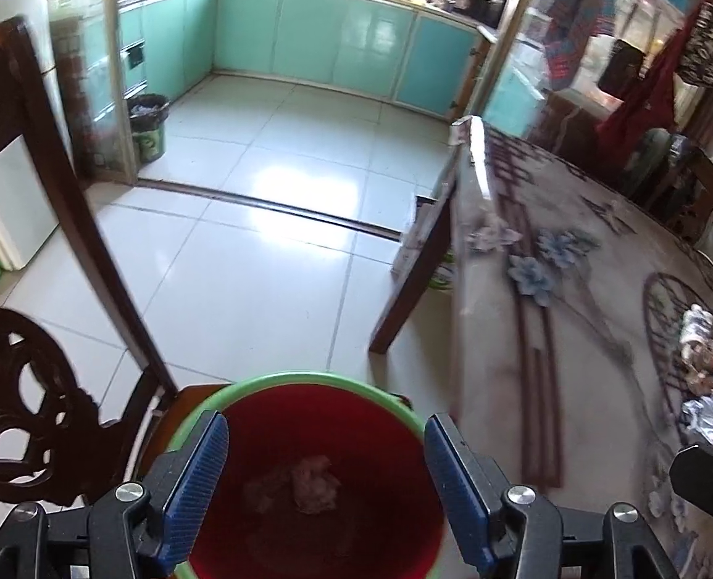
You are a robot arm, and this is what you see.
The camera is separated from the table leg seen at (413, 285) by 0.929 metres.
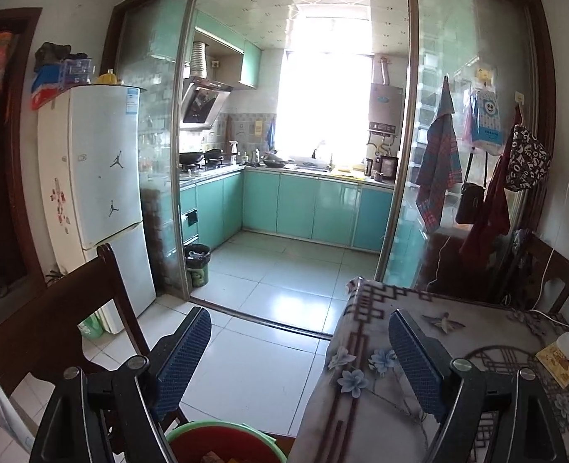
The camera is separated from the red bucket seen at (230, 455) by 0.386 metres.
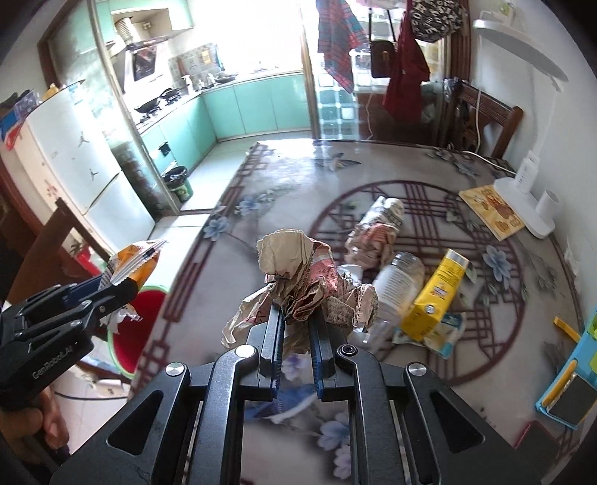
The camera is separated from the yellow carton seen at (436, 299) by 0.222 metres.
